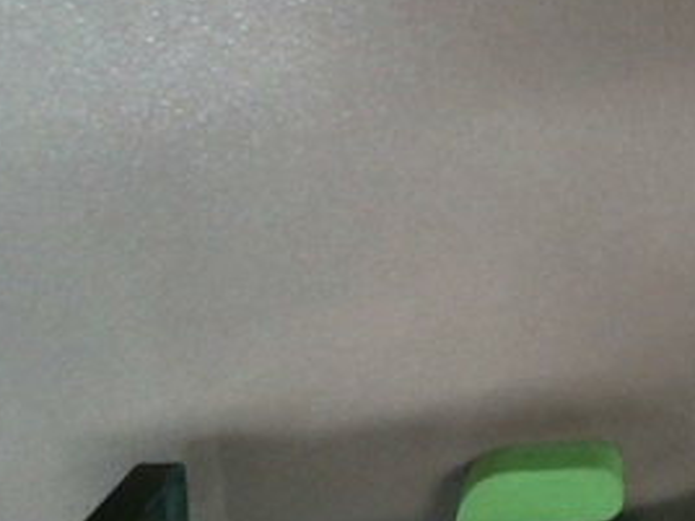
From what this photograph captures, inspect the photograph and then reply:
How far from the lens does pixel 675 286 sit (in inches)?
5.44

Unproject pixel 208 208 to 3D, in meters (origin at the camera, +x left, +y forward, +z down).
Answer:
(0.019, 0.151, -0.008)

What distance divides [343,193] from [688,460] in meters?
0.064

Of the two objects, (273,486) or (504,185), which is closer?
(504,185)

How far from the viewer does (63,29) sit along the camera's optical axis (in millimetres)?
148

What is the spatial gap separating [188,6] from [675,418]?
0.091 m

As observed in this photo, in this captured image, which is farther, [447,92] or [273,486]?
[273,486]

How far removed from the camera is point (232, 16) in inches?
5.58

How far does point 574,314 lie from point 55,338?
7.7 cm

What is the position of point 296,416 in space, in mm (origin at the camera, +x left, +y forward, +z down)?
(7, 157, 23)

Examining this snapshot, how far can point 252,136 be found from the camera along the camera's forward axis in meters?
0.146

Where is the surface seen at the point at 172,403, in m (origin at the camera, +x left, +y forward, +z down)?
(0.025, 0.161, 0.021)

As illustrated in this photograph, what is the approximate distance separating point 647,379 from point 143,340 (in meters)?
0.074

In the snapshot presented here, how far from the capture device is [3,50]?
15.1cm

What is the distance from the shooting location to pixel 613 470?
14.3 cm

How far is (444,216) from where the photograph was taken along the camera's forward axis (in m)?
0.143

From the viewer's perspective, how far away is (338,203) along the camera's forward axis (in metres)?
0.146

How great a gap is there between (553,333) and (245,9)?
0.063 meters

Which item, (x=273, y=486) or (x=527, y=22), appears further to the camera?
(x=273, y=486)

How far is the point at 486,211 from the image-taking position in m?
0.141
